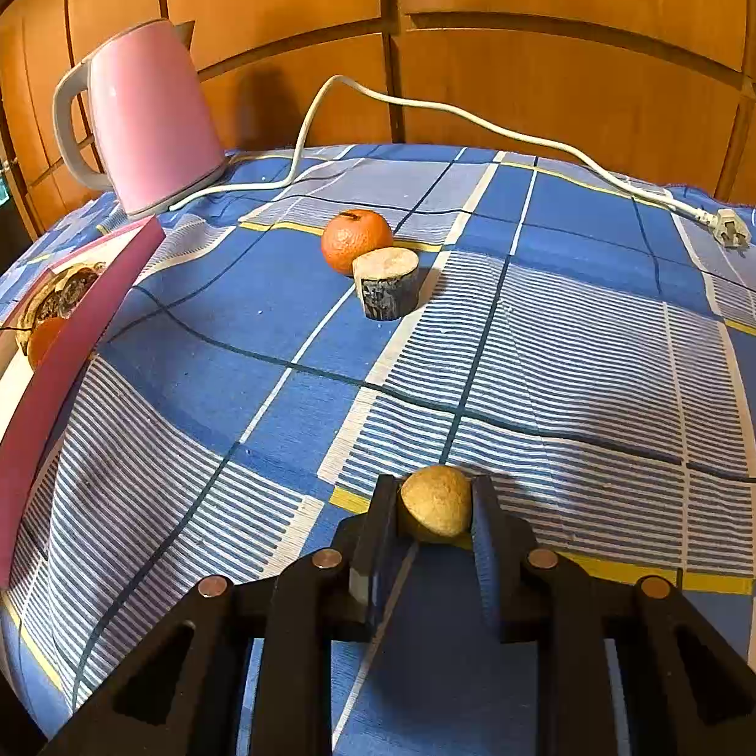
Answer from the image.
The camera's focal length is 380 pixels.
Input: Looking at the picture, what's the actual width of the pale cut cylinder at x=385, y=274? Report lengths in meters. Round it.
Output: roughly 0.03 m
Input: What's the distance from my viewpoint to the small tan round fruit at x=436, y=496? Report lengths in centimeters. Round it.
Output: It's about 11 cm away.
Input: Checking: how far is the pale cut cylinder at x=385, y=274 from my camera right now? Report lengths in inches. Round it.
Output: That's 6 in.
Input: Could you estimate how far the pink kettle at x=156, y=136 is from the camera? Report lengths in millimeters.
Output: I'd estimate 243 mm.
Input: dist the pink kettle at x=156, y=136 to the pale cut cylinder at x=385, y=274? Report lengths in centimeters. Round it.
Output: Roughly 34 cm in a straight line.
